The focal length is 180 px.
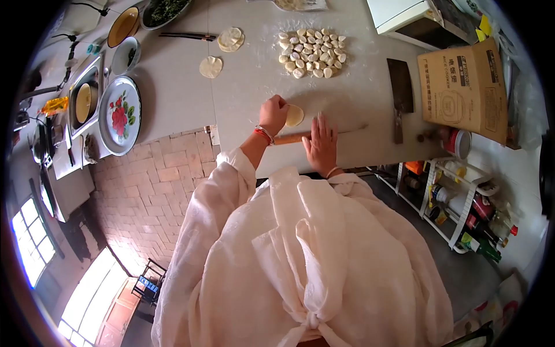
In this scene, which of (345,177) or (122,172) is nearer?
(345,177)

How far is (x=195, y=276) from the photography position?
0.563 feet

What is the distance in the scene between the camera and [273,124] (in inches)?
16.06

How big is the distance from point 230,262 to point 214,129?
0.458 m

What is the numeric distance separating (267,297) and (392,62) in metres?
0.697

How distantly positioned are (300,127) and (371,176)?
889 mm

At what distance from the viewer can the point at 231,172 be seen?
0.345 metres

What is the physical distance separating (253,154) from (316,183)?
6.50 inches

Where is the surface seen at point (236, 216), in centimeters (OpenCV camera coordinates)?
(-6.5, 5.9, 24.0)

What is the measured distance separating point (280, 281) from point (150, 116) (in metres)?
0.638

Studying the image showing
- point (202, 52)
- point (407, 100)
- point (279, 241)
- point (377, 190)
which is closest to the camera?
point (279, 241)

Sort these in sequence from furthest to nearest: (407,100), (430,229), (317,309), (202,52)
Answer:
1. (430,229)
2. (407,100)
3. (202,52)
4. (317,309)

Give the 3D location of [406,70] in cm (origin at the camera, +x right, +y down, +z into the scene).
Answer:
(44.2, -37.0, 43.7)

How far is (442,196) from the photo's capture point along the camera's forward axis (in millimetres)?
508

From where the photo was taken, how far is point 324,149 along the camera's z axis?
47.9 centimetres

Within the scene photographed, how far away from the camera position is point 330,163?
48.4 cm

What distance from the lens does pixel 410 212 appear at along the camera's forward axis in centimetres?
70.4

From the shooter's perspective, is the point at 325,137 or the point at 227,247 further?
the point at 325,137

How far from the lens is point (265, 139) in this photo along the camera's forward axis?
39.1 cm

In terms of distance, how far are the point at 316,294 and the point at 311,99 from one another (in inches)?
18.95

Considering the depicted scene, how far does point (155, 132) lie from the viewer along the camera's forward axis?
0.498 m

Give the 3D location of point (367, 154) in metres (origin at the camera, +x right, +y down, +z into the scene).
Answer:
(0.283, -0.065, 0.543)
